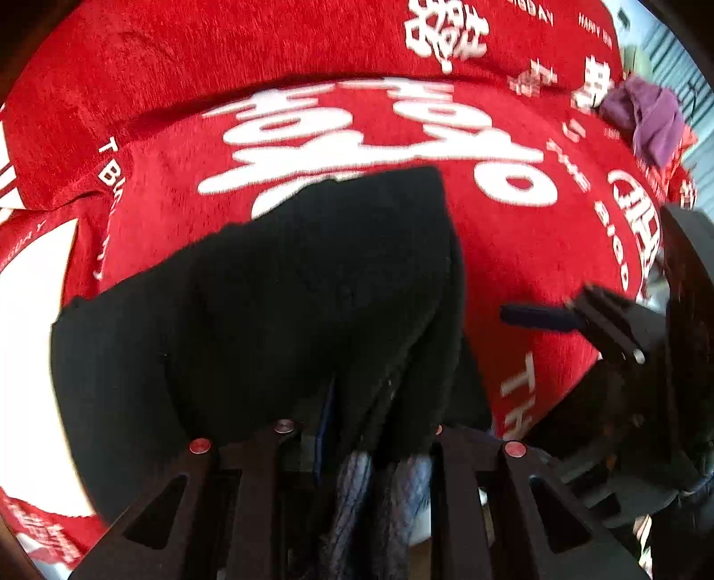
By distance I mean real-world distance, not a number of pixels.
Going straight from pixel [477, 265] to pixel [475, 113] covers 266mm.
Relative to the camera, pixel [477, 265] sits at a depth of 195mm.
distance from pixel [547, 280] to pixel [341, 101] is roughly 304mm
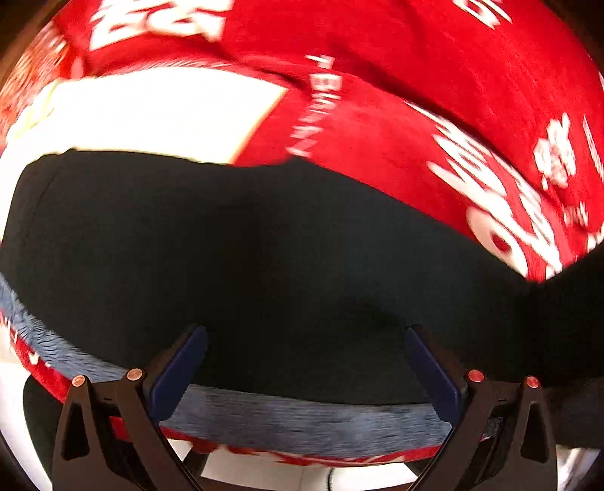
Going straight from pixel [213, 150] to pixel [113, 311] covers 163mm.
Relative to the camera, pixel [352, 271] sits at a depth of 144mm.
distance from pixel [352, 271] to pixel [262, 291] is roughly 56mm
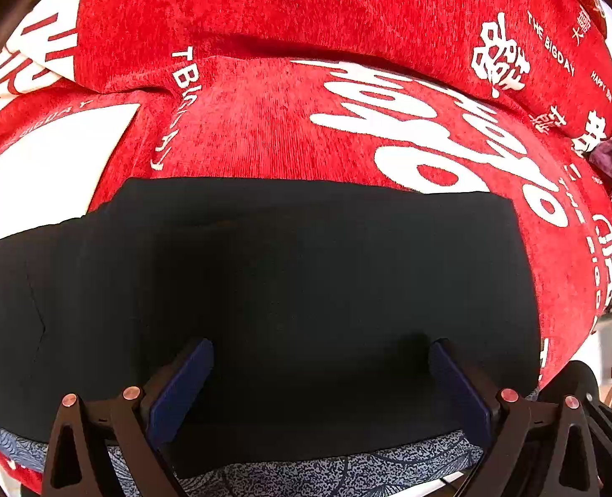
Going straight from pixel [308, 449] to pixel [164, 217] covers 147mm.
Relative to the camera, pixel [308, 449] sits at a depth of 94mm.
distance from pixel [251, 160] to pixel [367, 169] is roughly 89mm
